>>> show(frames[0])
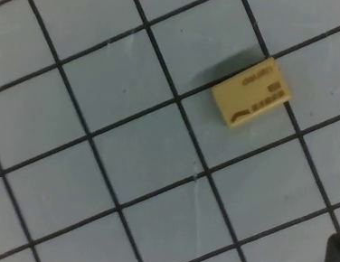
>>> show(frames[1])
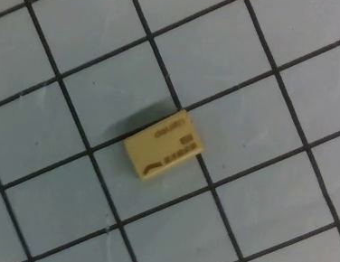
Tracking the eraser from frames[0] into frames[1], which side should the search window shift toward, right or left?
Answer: left
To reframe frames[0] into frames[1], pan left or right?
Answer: right
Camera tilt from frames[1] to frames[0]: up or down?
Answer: down
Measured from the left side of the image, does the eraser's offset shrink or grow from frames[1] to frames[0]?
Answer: grow
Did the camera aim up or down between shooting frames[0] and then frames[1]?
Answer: up
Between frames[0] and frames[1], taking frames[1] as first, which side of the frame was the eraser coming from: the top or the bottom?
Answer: the bottom
